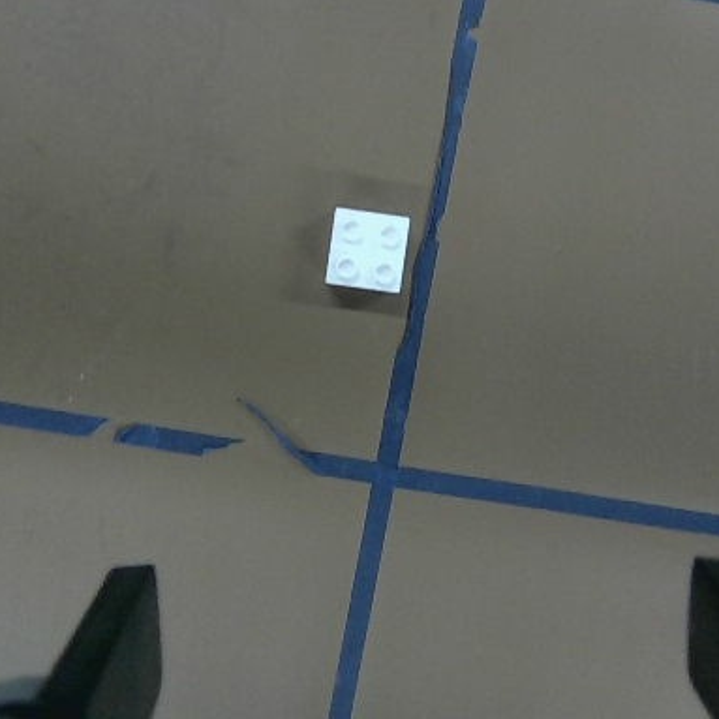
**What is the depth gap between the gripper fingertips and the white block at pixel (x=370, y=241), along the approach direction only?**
Around 0.209 metres forward.

